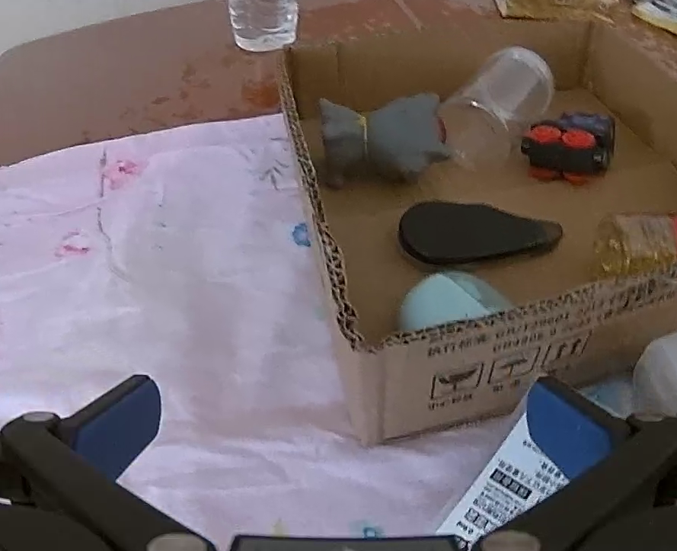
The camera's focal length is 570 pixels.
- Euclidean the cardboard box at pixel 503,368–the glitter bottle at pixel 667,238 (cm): 10.6
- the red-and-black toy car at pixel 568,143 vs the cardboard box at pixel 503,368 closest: cardboard box
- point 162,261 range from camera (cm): 31.3
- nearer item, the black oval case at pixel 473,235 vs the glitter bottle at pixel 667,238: glitter bottle
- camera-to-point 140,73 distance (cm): 48.8
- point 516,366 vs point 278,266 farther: point 278,266
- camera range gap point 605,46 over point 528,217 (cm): 6.3
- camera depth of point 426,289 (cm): 25.1
